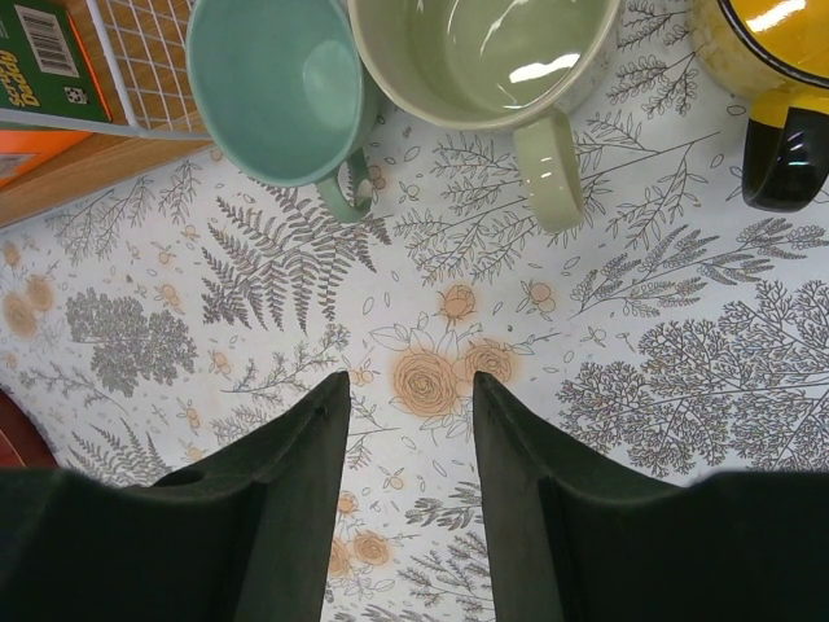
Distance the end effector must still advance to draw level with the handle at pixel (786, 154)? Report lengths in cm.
5.0
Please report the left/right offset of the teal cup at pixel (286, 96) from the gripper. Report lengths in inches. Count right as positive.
-2.6
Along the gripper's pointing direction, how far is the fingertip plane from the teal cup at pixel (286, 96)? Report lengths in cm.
17.6
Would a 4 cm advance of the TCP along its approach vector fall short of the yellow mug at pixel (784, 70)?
yep
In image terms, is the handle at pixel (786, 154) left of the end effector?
nope
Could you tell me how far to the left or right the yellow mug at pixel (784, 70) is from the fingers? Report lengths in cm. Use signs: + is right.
10.0
